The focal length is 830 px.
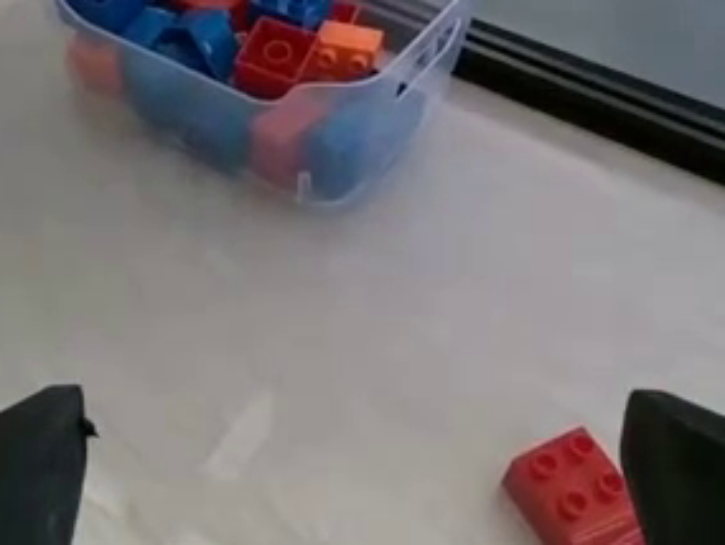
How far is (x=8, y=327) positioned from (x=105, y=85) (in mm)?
149

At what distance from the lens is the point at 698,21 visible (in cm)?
203.5

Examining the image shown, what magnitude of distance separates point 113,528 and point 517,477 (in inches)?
5.76

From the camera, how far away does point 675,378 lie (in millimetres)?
352

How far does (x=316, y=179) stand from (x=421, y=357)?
0.318 feet

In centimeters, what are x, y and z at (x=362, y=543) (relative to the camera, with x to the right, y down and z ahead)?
(-0.1, 9.6, 29.3)

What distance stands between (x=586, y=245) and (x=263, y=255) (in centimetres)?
15.0

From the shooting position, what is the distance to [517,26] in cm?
197.3

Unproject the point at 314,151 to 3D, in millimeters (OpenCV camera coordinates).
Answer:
(-22, -53, 366)

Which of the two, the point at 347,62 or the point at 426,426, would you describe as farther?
the point at 347,62

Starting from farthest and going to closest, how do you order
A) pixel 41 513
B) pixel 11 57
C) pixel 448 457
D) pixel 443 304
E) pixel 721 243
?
pixel 11 57, pixel 721 243, pixel 443 304, pixel 448 457, pixel 41 513

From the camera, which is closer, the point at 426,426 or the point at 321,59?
the point at 426,426

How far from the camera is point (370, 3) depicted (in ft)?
1.516

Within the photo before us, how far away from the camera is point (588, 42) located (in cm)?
195.7

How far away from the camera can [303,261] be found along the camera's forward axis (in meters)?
0.374

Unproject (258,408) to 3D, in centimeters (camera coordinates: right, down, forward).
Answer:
(-4.2, 5.4, 32.3)

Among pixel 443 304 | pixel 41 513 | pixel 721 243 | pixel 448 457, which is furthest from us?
pixel 721 243

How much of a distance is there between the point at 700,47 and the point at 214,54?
6.028 feet

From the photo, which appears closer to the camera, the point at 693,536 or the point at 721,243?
the point at 693,536

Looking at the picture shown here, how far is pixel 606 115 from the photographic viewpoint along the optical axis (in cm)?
44.3

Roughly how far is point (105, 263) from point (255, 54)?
0.412 ft

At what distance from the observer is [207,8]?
405mm

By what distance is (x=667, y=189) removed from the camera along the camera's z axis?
0.424 metres
